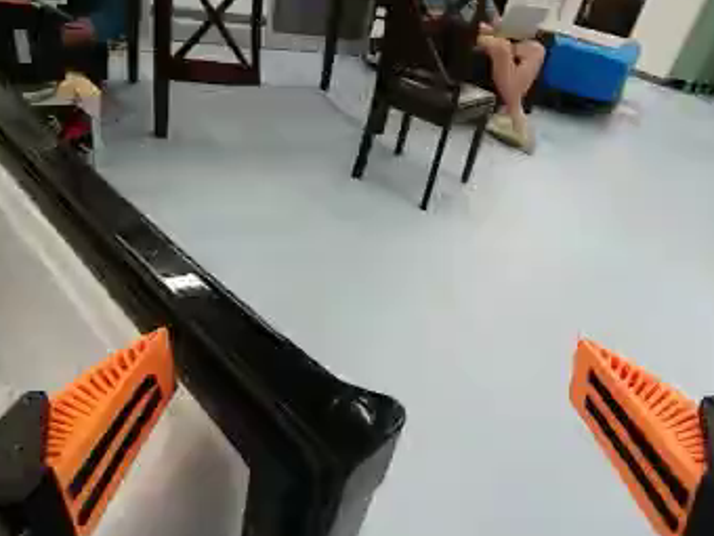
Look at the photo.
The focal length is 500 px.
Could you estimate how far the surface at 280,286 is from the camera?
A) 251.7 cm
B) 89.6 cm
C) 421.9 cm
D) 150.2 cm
D
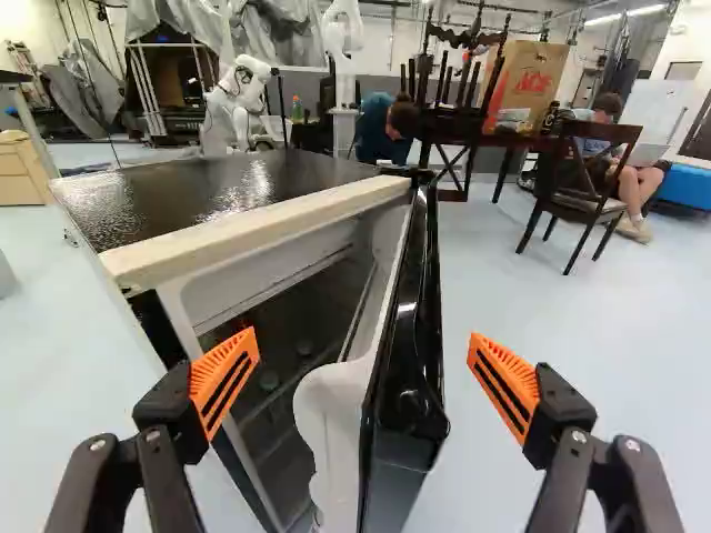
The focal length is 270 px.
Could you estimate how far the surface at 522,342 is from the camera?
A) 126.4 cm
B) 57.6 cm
A
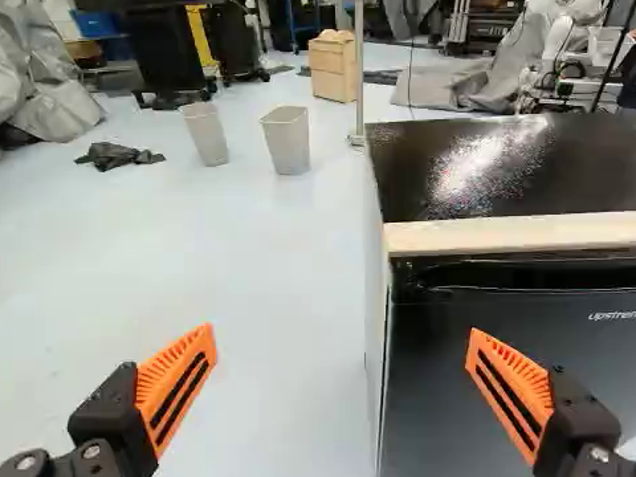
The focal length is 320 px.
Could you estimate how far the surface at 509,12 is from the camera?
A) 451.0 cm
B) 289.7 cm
A
